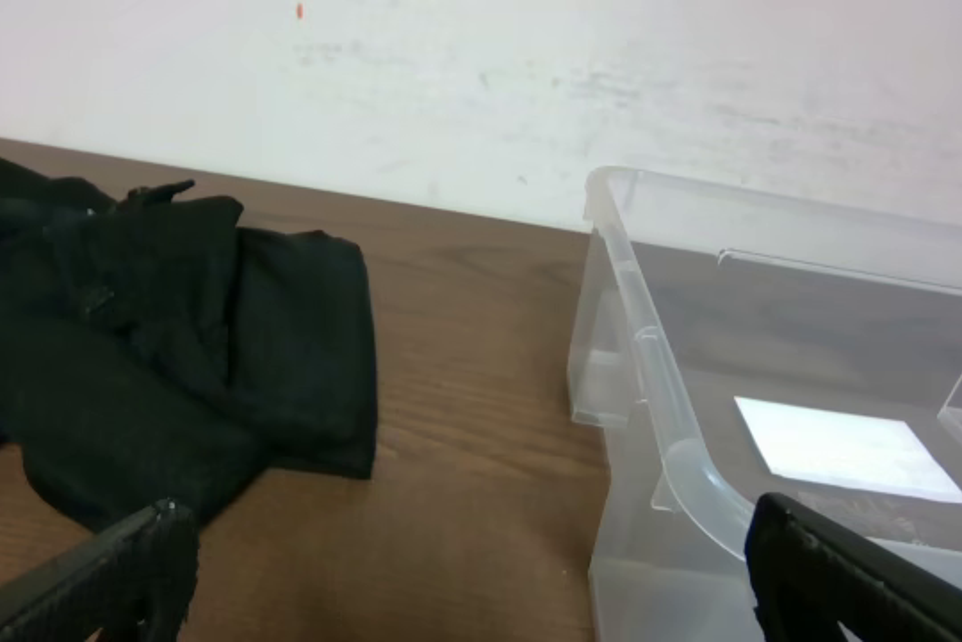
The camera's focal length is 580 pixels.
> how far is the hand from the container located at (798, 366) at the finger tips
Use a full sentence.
Measured at the fingertips, my distance to the container is 0.393 metres.
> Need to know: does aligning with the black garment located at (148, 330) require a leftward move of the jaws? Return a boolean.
true
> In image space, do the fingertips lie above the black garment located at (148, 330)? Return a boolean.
False.
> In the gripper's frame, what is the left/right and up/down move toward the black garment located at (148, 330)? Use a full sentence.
The alignment correction needed for the black garment located at (148, 330) in the gripper's frame is 0.159 metres left and 0.062 metres down.
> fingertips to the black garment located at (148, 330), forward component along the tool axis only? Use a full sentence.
In the gripper's forward direction, the gap from the tips to the black garment located at (148, 330) measures 0.193 metres.
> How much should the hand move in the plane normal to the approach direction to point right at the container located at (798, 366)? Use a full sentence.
The sideways and vertical offset from the gripper's axis to the container located at (798, 366) is 0.240 metres right and 0.134 metres down.
